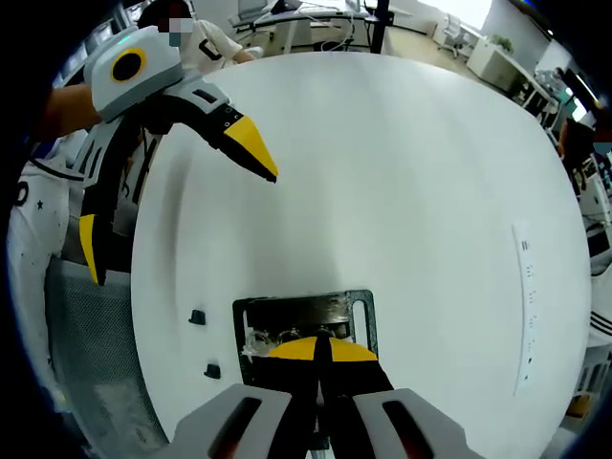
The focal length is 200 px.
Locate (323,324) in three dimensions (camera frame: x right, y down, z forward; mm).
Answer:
(6, 62, 141)

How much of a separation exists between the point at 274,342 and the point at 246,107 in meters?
0.328

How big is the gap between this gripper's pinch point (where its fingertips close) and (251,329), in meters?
0.055

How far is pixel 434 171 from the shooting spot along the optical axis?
0.727ft

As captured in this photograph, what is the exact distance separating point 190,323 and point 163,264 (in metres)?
0.083

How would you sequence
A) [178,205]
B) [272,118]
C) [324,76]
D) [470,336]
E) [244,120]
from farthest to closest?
[324,76] → [272,118] → [178,205] → [470,336] → [244,120]

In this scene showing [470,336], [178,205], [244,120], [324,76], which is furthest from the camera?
[324,76]

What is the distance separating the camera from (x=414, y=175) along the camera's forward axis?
220 millimetres

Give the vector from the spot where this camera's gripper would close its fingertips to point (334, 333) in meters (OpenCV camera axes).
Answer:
(0.010, 0.006, 0.014)

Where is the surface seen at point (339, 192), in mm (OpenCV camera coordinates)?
(26, -53, 215)

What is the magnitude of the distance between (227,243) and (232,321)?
83 mm

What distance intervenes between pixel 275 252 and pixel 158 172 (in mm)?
248

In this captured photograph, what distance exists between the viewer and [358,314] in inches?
7.09

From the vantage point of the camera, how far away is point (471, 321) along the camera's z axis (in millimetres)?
172

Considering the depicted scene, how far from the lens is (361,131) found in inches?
9.40

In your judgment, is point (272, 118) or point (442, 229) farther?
point (272, 118)

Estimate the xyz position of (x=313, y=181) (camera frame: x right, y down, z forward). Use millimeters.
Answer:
(-3, -67, 220)

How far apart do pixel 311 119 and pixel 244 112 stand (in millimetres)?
112

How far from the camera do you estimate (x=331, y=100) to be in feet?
0.846

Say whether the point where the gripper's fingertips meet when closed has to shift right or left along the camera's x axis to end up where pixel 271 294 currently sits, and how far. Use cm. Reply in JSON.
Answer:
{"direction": "left", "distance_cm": 4.7}

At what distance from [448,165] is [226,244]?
0.301m

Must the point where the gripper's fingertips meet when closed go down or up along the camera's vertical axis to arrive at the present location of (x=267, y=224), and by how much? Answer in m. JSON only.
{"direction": "up", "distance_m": 0.080}

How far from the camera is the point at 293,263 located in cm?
19.7

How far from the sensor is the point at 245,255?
0.658 ft

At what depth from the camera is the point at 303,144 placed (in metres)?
0.234

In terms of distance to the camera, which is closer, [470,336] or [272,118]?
[470,336]

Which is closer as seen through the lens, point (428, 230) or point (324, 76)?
point (428, 230)
